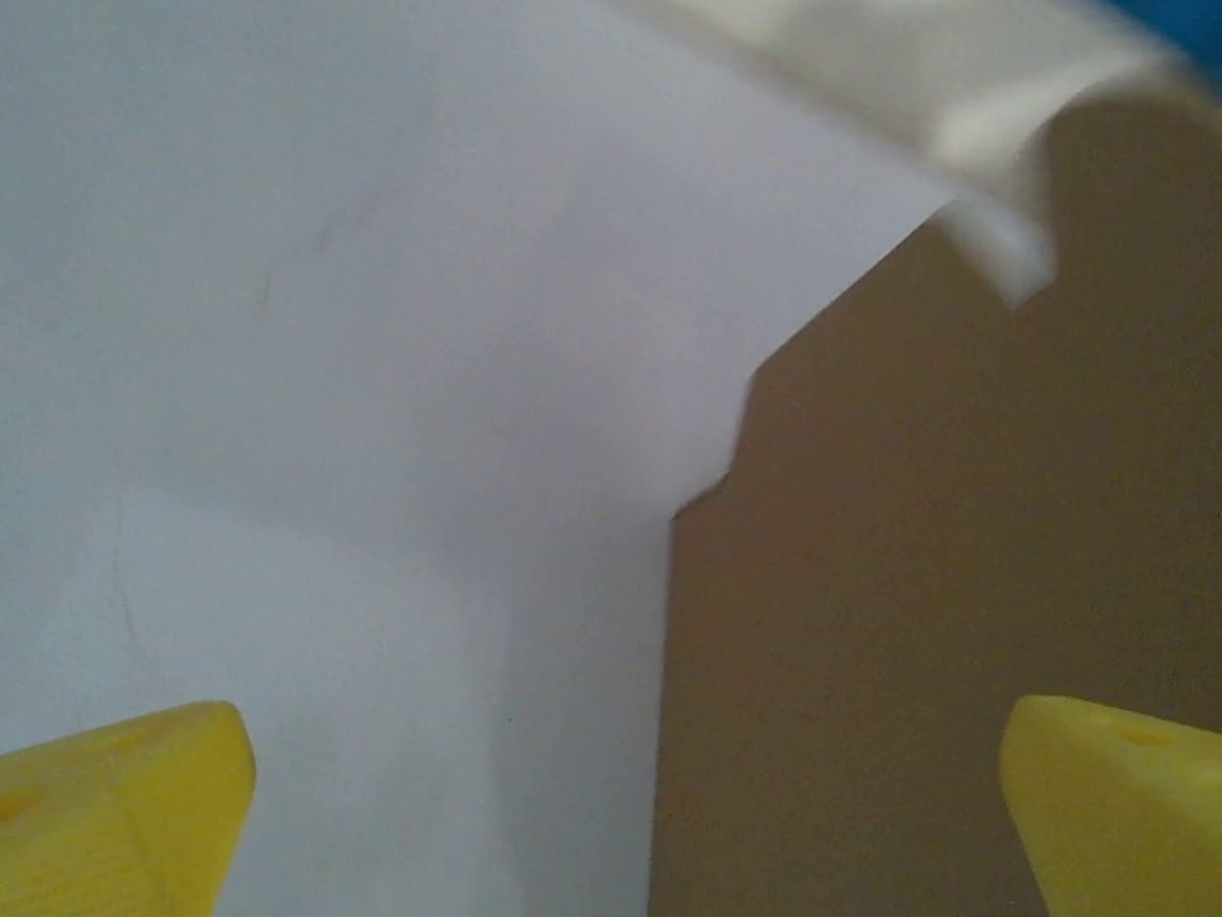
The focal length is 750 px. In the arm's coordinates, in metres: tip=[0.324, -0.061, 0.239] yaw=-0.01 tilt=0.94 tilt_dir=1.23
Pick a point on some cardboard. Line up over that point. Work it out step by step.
Cardboard: pixel (961, 520)
Going straight down, the gripper lands at: (387, 773)
Gap right in the image ≈ 0.102 m
Gap up in the image ≈ 0.052 m
Image right, in the arm's axes = (cos(yaw), sin(yaw)) = (cos(-0.01), sin(-0.01)) = (1.000, -0.010)
Image up, in the arm's axes = (-sin(yaw), cos(yaw)) = (0.010, 1.000)
Move = gap right · image right + gap up · image up = 0.102 · (1.000, -0.010) + 0.052 · (0.010, 1.000) = (0.103, 0.051) m
Goal = tip + move = (0.324, -0.061) + (0.103, 0.051) = (0.427, -0.010) m
Length of the move = √(0.103² + 0.051²) = 0.115 m
Lined up already (within 0.02 m)? 0.115 ≥ 0.02, so no
